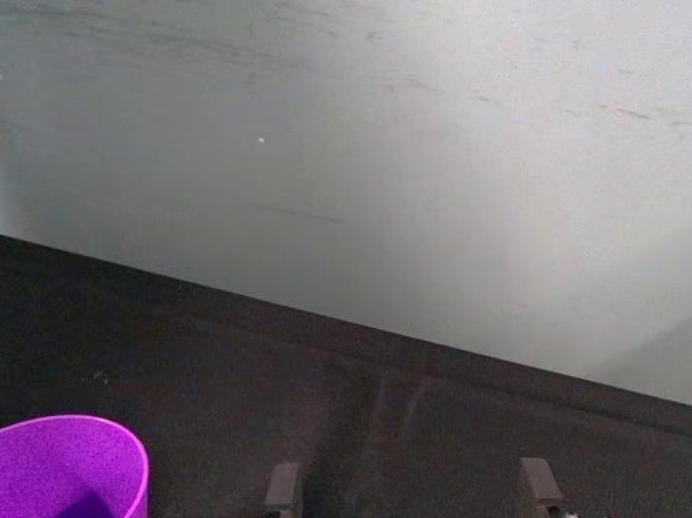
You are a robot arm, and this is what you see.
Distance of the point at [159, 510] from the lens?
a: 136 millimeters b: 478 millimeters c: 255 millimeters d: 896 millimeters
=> c
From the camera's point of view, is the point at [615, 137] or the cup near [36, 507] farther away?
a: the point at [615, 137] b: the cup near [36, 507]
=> a
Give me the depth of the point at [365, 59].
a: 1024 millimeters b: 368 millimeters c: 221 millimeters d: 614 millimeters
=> d
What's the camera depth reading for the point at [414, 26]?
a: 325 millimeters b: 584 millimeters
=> b
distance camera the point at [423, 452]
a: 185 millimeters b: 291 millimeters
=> b
